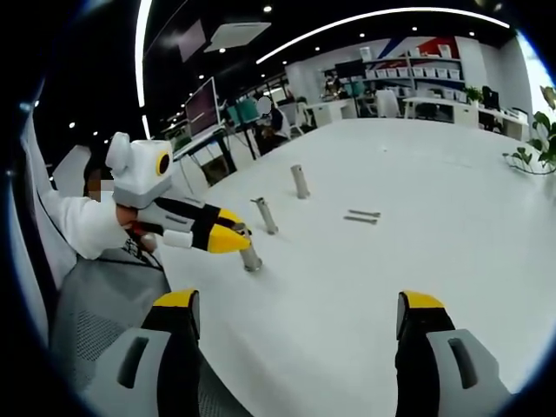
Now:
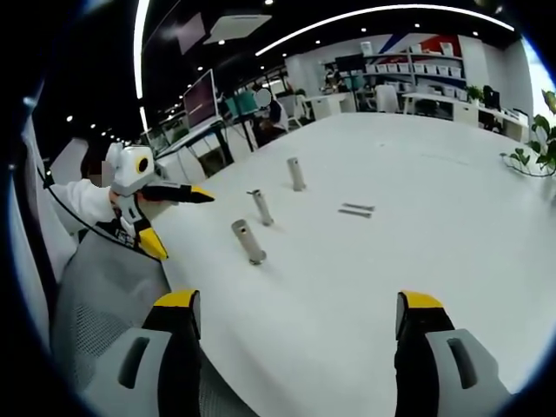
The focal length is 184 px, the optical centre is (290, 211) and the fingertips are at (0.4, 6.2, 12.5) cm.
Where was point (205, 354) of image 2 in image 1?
[204, 357]
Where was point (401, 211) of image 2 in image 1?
[406, 216]
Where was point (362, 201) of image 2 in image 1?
[367, 207]
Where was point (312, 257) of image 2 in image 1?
[317, 265]
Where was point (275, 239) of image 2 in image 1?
[279, 247]
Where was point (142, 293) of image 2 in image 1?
[145, 301]
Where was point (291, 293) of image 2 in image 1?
[295, 300]
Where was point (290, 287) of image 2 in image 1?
[294, 295]
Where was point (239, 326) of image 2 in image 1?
[241, 333]
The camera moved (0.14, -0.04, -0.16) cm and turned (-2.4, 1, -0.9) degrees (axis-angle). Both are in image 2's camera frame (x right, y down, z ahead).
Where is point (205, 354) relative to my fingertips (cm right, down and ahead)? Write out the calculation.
Match in image 1: (204, 357)
Lens distortion: too large to triangulate
Depth by eye ≈ 13.6 cm
Right of the camera ≈ -9.1 cm
Down from the camera ≈ 15.4 cm
From the fingertips = (right, down, depth) - fingertips = (-9.1, 15.4, 13.6) - (0.4, 6.2, 12.5) = (-9.5, 9.2, 1.1) cm
Is that point where the fingertips would close? no
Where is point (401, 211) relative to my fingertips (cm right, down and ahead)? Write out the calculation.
Match in image 1: (406, 216)
Lens distortion: too large to triangulate
Depth by eye ≈ 24.4 cm
Right of the camera ≈ 17.0 cm
Down from the camera ≈ 0.0 cm
From the fingertips = (right, down, depth) - fingertips = (17.0, 0.0, 24.4) - (0.4, 6.2, 12.5) = (16.6, -6.2, 11.9) cm
Is that point where the fingertips would close? no
